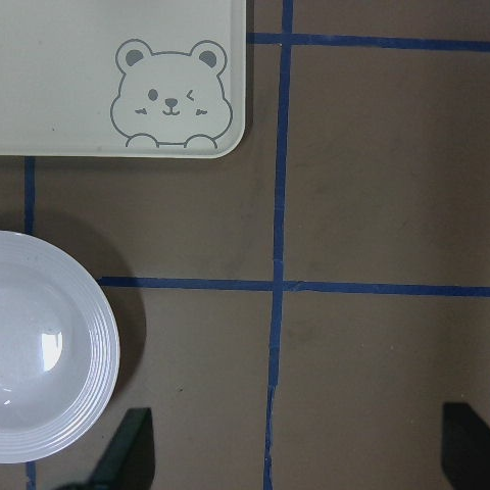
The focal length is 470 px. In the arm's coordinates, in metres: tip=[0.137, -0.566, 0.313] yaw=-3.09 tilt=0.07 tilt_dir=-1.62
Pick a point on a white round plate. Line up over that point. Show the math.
White round plate: pixel (25, 337)
Where the gripper would land: (270, 296)
Error right in the image ≈ -0.243 m
Error up in the image ≈ -0.036 m
Image right, in the arm's axes = (cos(yaw), sin(yaw)) = (cos(-3.09), sin(-3.09)) = (-0.999, -0.052)
Image up, in the arm's axes = (-sin(yaw), cos(yaw)) = (0.052, -0.999)
Move = error right · image right + error up · image up = -0.243 · (-0.999, -0.052) + (-0.036) · (0.052, -0.999) = (0.241, 0.049) m
New position = tip + move = (0.137, -0.566) + (0.241, 0.049) = (0.378, -0.517) m
Distance to move = √(0.241² + 0.049²) = 0.246 m
Lined up before the move (within 0.02 m)? 0.246 ≥ 0.02, so no
